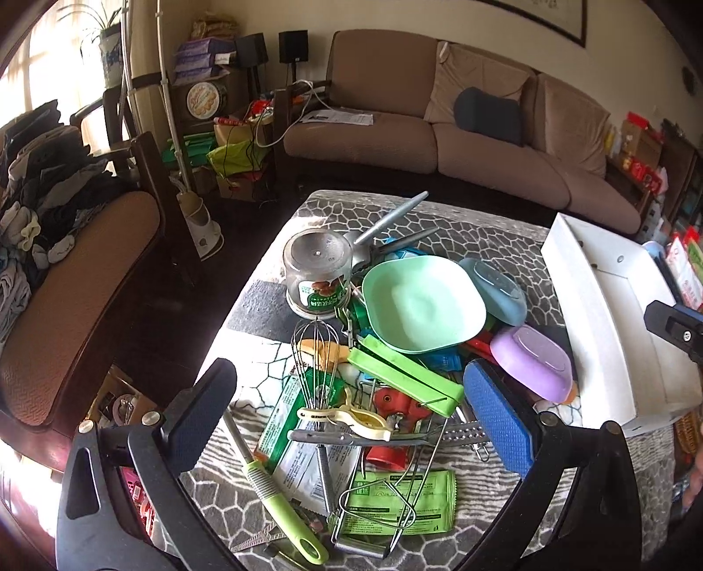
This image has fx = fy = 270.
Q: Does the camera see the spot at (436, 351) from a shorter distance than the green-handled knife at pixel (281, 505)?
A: No
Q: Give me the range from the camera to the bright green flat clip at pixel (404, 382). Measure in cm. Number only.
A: 23.3
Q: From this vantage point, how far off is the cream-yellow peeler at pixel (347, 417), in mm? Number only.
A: 224
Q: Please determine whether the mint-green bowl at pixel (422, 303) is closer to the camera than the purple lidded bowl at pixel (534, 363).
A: No
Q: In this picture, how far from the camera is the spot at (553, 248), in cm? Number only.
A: 41.4
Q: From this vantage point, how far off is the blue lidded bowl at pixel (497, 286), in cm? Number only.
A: 31.8
